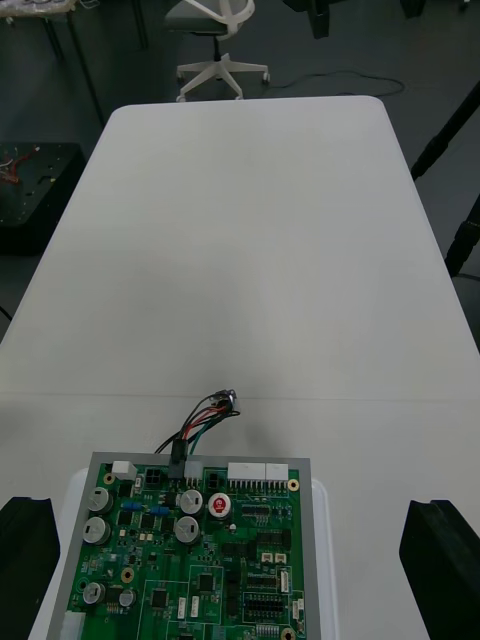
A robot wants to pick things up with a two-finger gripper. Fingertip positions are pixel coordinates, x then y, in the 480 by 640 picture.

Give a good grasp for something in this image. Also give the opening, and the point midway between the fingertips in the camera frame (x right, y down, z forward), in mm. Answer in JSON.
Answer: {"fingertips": [[220, 534], [221, 485]], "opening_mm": 37, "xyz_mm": [-11, 151, 314]}

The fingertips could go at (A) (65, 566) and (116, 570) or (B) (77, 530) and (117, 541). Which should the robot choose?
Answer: B

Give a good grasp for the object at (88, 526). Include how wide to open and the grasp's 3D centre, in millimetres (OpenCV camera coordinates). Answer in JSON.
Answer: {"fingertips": [[76, 529], [122, 536]], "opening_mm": 39, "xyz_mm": [-108, 169, 310]}

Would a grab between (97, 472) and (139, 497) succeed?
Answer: No

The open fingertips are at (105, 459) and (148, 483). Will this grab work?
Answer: Yes

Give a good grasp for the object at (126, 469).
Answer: [[121, 490], [128, 455]]

